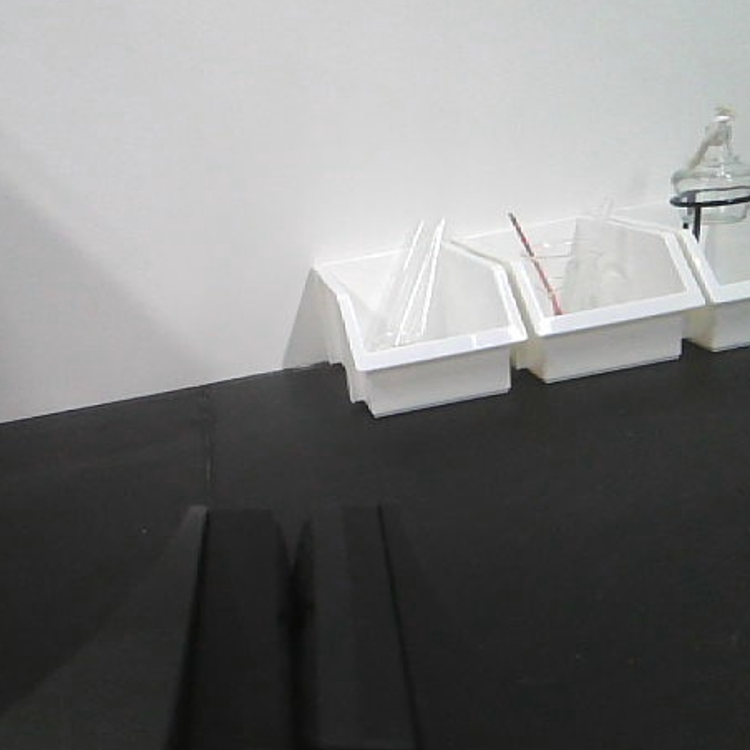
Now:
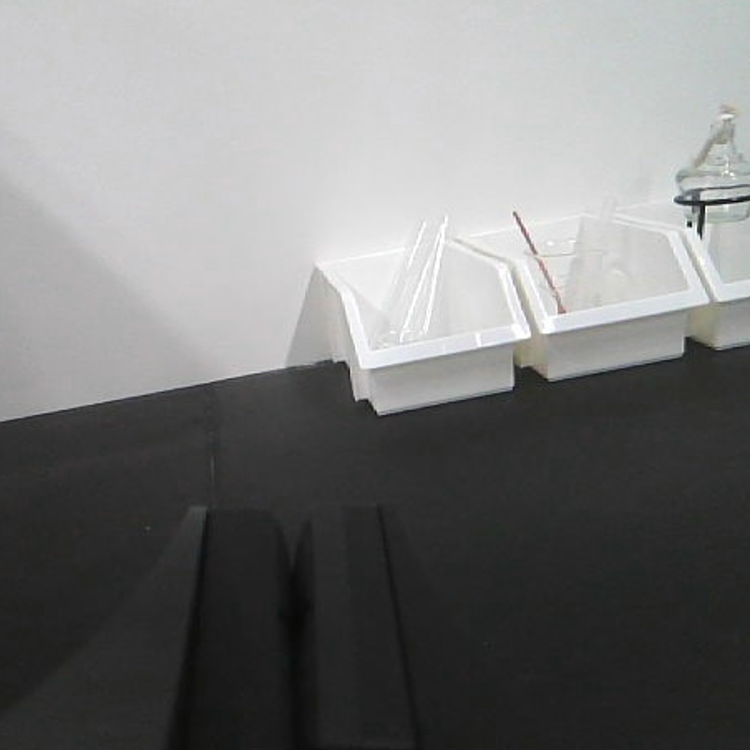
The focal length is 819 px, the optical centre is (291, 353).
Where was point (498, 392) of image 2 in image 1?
[495, 394]
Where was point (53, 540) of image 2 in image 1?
[49, 543]
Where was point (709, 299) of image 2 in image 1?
[705, 300]
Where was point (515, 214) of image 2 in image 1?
[510, 216]
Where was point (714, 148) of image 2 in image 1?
[709, 150]
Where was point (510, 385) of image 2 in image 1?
[506, 387]
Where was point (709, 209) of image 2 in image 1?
[705, 211]
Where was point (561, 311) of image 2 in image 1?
[558, 312]
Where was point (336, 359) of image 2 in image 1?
[332, 361]
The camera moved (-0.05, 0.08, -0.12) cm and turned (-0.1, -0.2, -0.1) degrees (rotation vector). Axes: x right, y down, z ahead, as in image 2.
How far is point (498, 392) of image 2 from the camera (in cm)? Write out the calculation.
In image 1: (495, 394)
Lens distortion: small
Corrected for the turn = (495, 394) rotated by (0.1, 0.2, 0.1) degrees = (498, 393)
Shift in y = 393 − 392 = 1 px, too small to triangulate
Depth by eye ≈ 75.1 cm
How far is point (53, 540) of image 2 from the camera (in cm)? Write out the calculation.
In image 1: (49, 543)
Lens distortion: small
Corrected for the turn = (49, 543) rotated by (0.1, 0.2, 0.1) degrees = (52, 541)
Shift in x = 52 − 53 = -1 px, too small to triangulate
Depth by eye ≈ 61.7 cm
